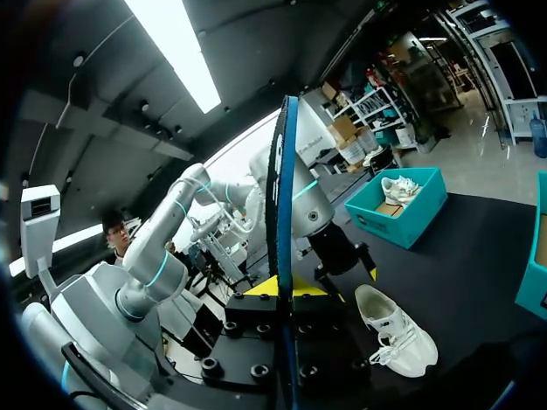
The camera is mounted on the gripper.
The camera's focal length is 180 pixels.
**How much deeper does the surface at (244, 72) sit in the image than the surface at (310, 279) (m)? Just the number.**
2.50

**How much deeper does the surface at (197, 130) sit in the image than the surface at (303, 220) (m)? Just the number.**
3.94

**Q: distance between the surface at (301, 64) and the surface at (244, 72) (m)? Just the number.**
1.61

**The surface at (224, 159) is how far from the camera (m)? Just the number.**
4.76

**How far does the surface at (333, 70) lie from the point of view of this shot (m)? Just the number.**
3.64

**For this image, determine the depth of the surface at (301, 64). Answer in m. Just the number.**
3.71

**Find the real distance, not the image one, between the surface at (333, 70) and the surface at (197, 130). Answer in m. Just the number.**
3.90

